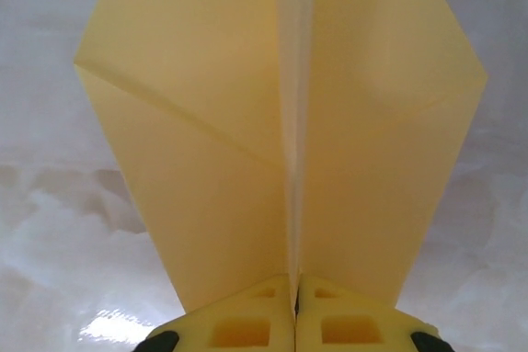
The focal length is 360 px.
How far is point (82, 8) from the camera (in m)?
0.119
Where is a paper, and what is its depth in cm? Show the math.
Location: (212, 24)
Endpoints: (100, 121), (469, 121)
Apparent span = 469 − 100 = 369 px
Real span ≈ 12.4 cm
Distance from the camera = focal length × real span ÷ apparent span = 360 × 12.4 ÷ 369 = 12.1 cm
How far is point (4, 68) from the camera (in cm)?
11.9
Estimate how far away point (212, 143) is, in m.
0.120
